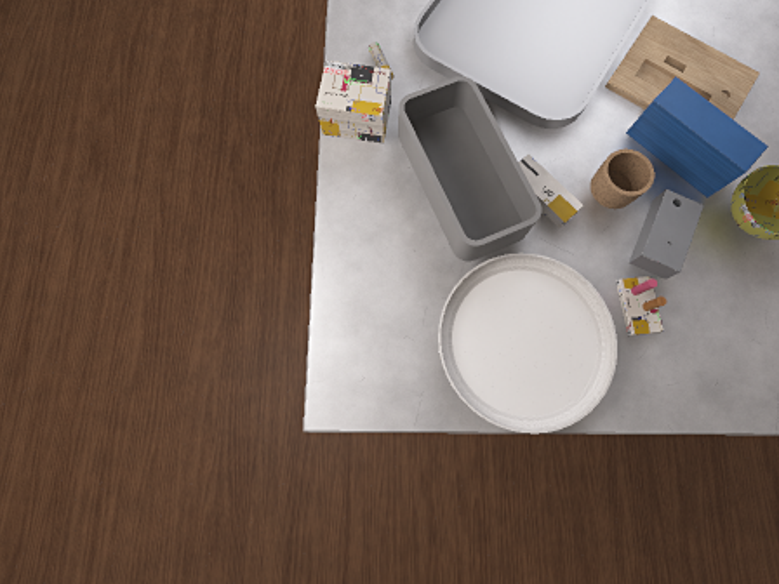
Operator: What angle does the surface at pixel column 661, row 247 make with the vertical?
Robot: Approx. 89°
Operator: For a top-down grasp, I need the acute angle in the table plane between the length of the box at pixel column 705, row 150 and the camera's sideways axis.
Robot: Approx. 45°
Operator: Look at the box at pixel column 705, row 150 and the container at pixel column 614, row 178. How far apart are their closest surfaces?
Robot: Approx. 1.6 in
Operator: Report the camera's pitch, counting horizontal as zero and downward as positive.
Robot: Approx. 78°
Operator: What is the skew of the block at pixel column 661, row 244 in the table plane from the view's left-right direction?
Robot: Approx. 64°
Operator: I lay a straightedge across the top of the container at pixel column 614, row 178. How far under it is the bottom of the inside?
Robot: Approx. 1.6 in
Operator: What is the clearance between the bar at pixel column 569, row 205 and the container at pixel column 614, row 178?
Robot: Approx. 1.0 in
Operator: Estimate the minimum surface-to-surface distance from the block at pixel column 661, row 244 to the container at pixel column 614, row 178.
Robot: Approx. 0.8 in
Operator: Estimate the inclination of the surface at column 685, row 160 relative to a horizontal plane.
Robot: Approx. 90°
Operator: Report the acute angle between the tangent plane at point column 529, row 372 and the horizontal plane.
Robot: Approx. 0°
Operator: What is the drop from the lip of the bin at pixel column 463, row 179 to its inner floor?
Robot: Approx. 2.1 in
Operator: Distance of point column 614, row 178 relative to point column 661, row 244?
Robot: Approx. 3.9 in
